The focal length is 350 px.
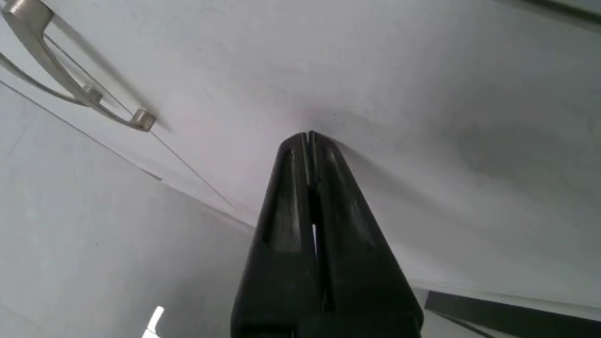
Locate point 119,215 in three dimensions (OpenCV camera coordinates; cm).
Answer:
(-46.9, 12.0, 86.9)

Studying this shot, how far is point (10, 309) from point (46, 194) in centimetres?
30.8

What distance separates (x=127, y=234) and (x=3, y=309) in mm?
387

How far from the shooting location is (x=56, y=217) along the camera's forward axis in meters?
0.875

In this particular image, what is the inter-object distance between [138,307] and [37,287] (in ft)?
0.940

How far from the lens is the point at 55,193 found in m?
0.891

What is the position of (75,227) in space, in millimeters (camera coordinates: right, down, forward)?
(-586, 152, 869)

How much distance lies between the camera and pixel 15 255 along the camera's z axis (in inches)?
34.75

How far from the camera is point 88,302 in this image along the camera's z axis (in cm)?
84.8

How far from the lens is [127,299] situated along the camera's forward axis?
0.844m

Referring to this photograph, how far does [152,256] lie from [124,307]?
5.59 inches

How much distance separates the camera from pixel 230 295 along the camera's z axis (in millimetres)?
819

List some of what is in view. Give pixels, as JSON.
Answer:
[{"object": "handles", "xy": [39, 48]}]

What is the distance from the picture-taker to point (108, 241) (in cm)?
86.1

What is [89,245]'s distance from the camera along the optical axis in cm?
86.1
